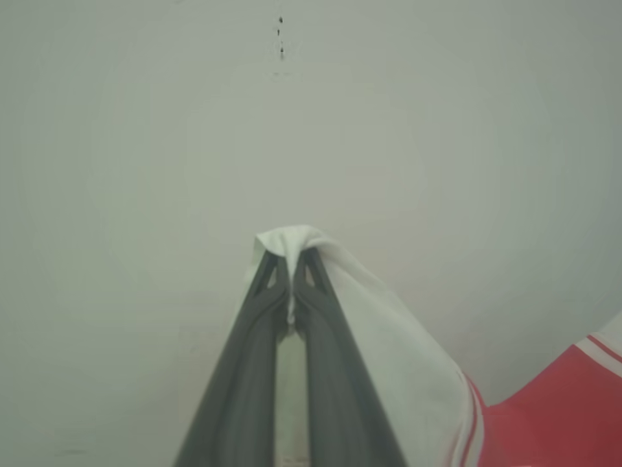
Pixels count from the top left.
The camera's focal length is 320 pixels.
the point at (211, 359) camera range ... 31.9 centimeters.
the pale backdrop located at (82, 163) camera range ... 25.3 centimeters.
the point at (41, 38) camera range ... 23.0 centimeters.
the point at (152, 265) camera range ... 28.1 centimeters.
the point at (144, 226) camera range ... 27.4 centimeters.
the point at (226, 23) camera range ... 26.7 centimeters.
